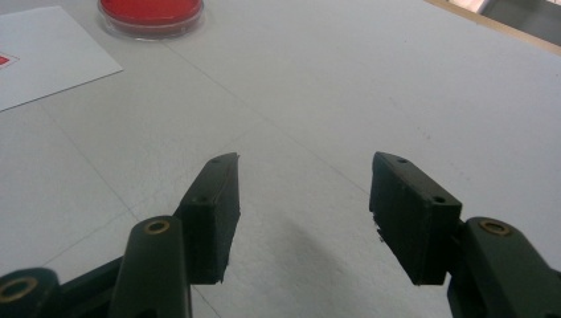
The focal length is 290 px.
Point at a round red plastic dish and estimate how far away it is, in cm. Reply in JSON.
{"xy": [140, 19], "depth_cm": 21.0}
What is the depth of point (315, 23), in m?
0.272
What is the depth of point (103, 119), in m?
0.164
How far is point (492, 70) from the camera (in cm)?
25.8
